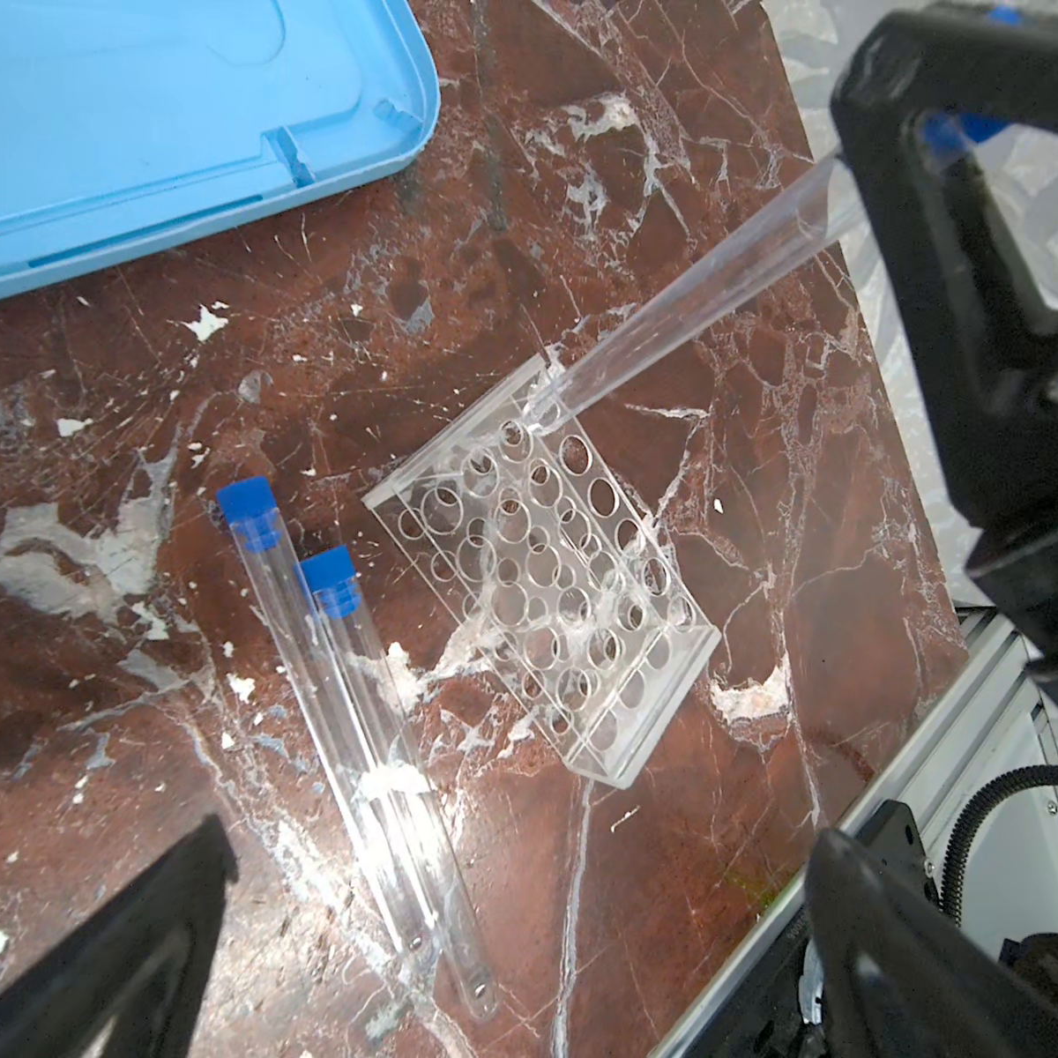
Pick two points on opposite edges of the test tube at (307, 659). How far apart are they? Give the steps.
True size ≈ 16.3 cm
Opposite edges: (239, 483), (425, 959)
Apparent size = √((425 − 239)² + (959 − 483)²) = 511 px
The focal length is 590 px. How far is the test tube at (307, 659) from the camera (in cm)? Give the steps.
Distance from the camera = focal length × true size / apparent size = 590 × 16.3 / 511 = 18.8 cm
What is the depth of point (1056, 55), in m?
0.086
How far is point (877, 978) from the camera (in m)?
0.077
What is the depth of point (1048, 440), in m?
0.097
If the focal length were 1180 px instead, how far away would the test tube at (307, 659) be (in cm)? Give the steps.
Distance from the camera = focal length × true size / apparent size = 1180 × 16.3 / 511 = 37.6 cm
